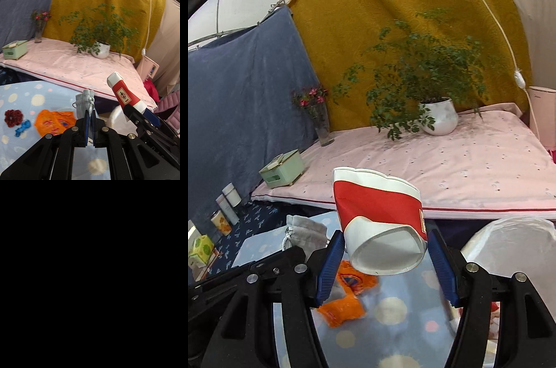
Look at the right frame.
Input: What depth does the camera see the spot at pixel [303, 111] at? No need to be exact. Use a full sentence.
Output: In this image, the depth of the spot at pixel [303, 111] is roughly 111 cm.
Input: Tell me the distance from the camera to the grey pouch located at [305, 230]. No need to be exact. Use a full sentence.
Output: The distance between the lens and the grey pouch located at [305, 230] is 16 cm.
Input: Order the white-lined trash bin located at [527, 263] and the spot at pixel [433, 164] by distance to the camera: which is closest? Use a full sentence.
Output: Of the two, the white-lined trash bin located at [527, 263] and the spot at pixel [433, 164], the one nearest the camera is the white-lined trash bin located at [527, 263].
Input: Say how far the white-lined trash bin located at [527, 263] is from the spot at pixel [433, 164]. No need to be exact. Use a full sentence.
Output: The spot at pixel [433, 164] lies at a distance from the white-lined trash bin located at [527, 263] of about 37 cm.
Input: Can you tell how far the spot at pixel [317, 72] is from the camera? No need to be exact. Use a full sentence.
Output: In this image, the depth of the spot at pixel [317, 72] is roughly 92 cm.
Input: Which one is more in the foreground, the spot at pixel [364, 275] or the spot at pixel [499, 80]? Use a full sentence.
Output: Between the spot at pixel [364, 275] and the spot at pixel [499, 80], the one that comes first in depth is the spot at pixel [364, 275].
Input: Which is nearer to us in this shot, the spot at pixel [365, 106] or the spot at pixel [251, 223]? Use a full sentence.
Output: Weighing the spot at pixel [365, 106] against the spot at pixel [251, 223] for camera distance, the nearer is the spot at pixel [251, 223].
